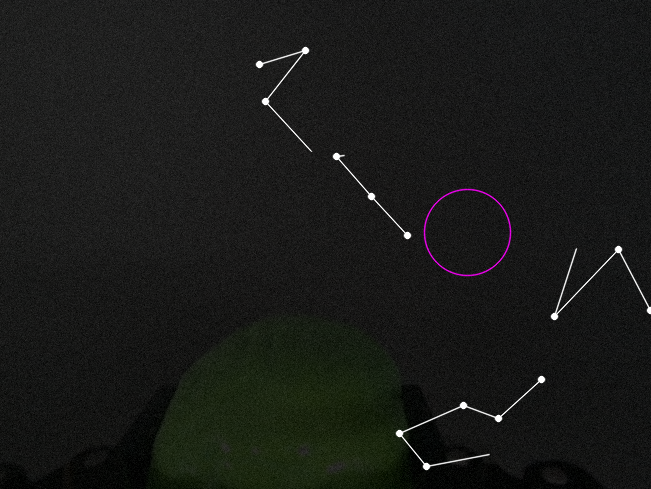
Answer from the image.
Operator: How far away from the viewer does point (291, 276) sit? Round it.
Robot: 0.32 metres.
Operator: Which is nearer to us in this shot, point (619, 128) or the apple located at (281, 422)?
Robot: The apple located at (281, 422).
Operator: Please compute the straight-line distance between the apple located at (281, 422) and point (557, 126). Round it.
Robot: 0.26 metres.
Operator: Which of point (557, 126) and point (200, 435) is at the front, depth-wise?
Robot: Point (200, 435).
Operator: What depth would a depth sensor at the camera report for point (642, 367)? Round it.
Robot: 0.34 metres.
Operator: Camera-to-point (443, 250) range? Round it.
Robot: 0.32 metres.
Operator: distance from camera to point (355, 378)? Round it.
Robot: 0.14 metres.
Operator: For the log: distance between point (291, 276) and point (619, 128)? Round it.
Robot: 0.22 metres.
